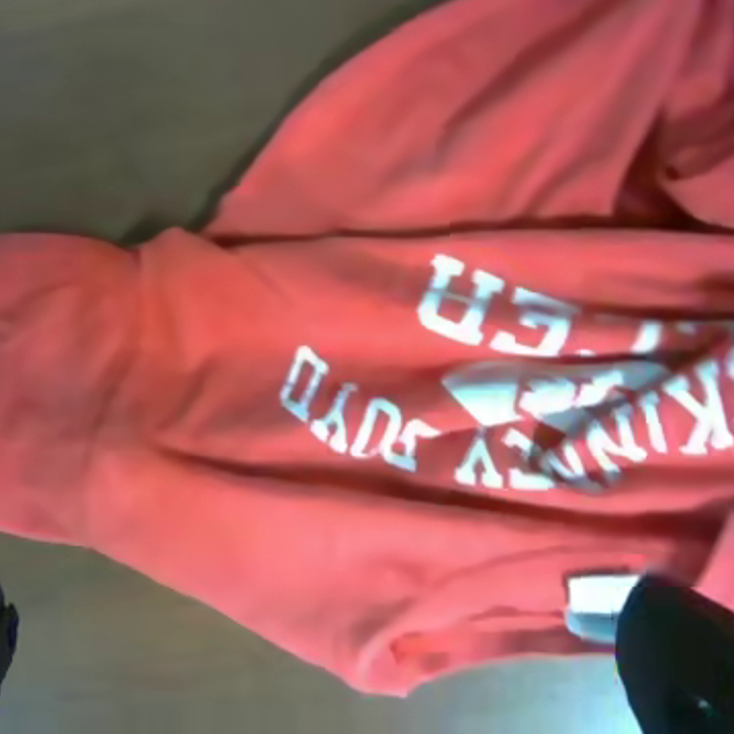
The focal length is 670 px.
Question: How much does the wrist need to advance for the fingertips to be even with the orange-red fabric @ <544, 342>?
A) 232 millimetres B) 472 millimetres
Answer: A)

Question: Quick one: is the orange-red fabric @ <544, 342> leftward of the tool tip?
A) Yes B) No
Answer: B)

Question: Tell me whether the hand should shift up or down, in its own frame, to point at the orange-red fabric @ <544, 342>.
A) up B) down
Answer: B)

